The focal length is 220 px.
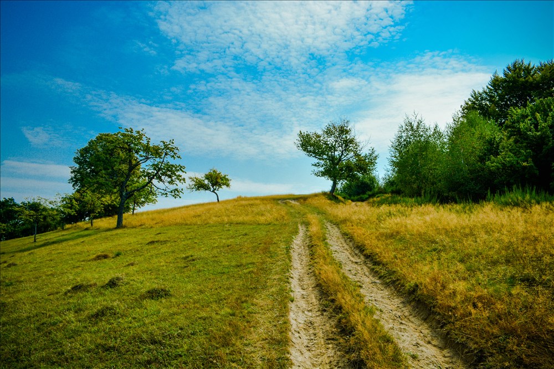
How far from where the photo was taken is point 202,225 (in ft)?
82.3

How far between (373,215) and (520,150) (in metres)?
11.8

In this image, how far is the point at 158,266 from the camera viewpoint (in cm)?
1280

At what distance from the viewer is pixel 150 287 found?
9.95m

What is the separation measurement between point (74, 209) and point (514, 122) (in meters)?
66.7

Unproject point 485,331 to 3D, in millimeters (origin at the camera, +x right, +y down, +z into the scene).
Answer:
(5033, 3545, 5367)

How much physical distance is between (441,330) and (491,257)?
4225mm

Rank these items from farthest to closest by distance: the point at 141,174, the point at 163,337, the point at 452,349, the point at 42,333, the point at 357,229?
the point at 141,174 → the point at 357,229 → the point at 42,333 → the point at 163,337 → the point at 452,349

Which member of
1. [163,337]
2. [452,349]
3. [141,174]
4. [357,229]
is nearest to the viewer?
[452,349]

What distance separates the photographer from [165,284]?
33.3 feet

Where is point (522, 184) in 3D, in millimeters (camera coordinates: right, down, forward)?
(18872, 21, 17078)

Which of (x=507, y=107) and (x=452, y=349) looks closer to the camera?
(x=452, y=349)

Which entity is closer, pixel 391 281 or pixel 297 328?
pixel 297 328

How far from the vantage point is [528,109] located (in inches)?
714

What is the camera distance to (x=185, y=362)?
554 cm

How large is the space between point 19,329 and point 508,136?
33.0 meters

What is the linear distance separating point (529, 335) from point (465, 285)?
77.5 inches

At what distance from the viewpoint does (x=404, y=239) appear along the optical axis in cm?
1192

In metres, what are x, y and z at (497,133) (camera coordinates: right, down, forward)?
(19.43, -4.52, 19.58)

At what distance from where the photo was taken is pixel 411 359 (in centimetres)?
521

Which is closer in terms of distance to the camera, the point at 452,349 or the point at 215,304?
the point at 452,349

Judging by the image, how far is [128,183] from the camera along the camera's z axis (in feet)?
118

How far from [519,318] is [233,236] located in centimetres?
1626
